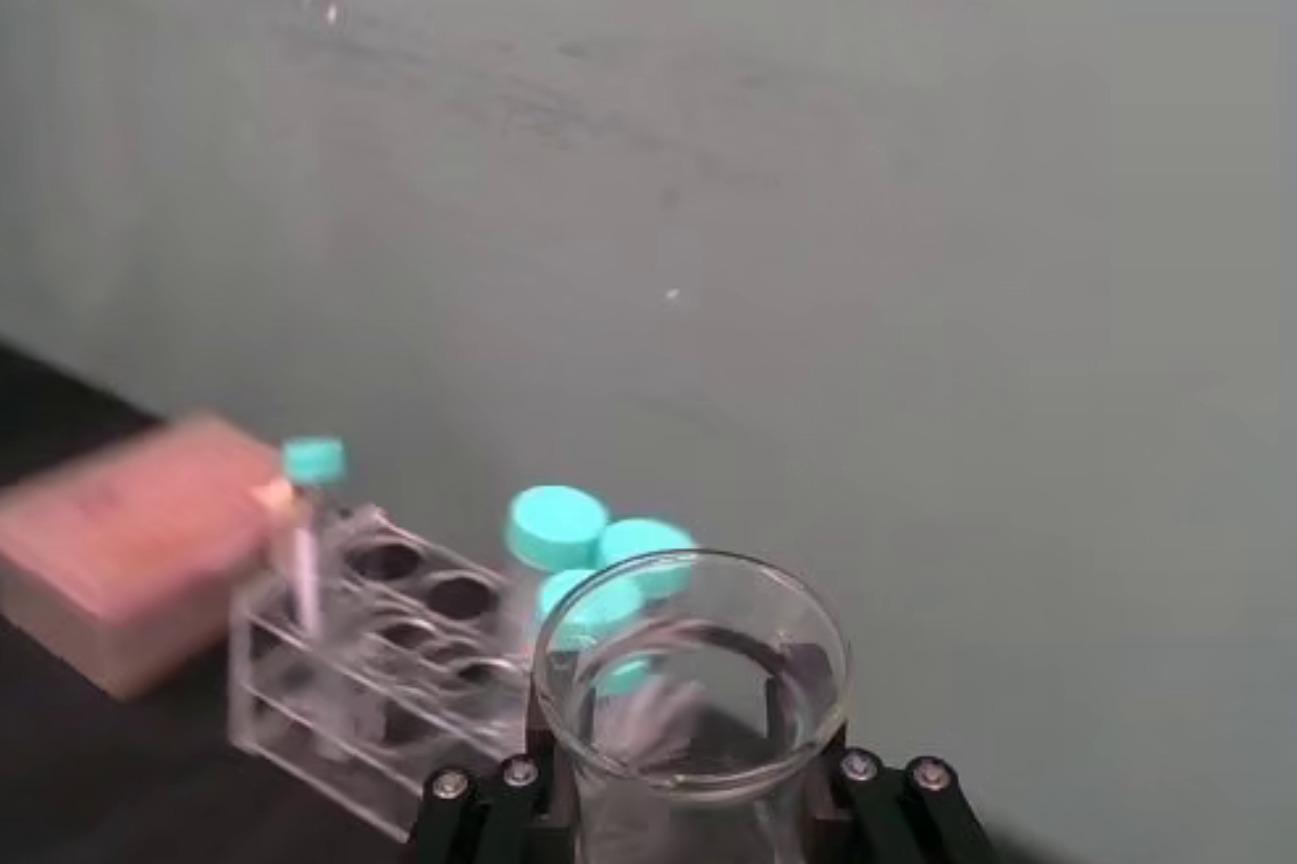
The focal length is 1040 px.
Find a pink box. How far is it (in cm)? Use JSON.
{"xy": [119, 552], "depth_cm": 40.8}
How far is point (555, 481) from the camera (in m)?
0.83
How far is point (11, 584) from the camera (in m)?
0.41
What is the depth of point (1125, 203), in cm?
58.3
